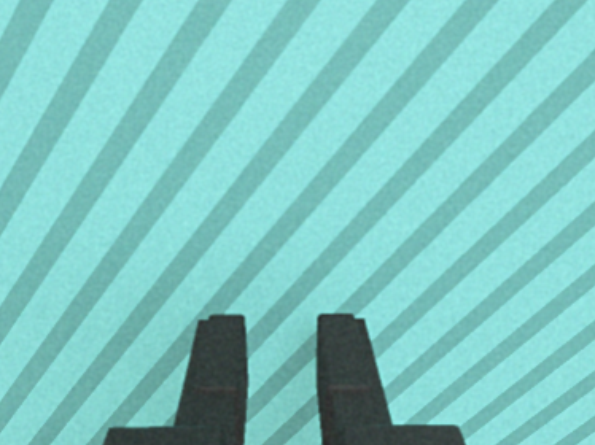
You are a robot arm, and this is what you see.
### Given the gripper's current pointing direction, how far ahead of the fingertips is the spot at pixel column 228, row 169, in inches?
0.5 in more.

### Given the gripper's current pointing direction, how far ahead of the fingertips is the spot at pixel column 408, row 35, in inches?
0.5 in more.

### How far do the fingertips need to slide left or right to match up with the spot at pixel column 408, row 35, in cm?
About 2.8 cm right, I think.

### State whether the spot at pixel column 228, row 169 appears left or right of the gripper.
Going by the photo, left.

